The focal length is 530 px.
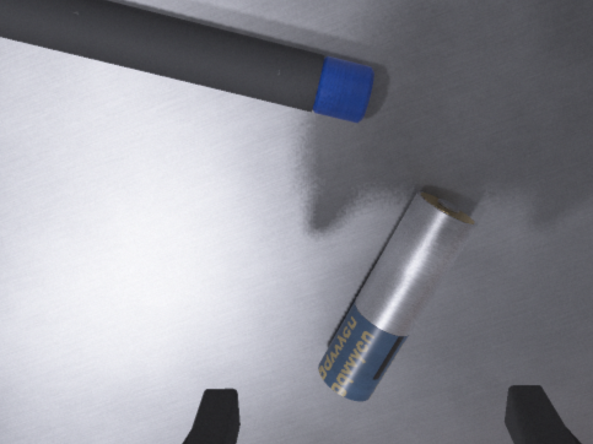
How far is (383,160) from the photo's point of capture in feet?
0.556

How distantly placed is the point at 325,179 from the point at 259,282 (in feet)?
0.142

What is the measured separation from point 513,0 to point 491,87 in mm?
25

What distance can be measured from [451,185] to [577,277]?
0.058 meters

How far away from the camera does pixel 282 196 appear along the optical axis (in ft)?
0.573

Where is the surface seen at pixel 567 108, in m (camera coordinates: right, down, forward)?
(0.085, -0.036, 0.162)

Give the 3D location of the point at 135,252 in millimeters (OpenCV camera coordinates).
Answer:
(-54, 10, 183)

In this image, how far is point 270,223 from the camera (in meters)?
0.178

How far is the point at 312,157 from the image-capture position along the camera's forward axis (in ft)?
0.558

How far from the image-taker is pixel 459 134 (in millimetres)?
166

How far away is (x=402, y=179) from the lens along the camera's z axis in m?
0.171

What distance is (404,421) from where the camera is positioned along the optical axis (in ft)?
0.663

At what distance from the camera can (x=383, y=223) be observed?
0.177 m

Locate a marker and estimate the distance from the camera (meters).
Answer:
(149, 42), 0.145 meters

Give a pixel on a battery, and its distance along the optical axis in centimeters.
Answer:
[395,296], 16.2 centimeters
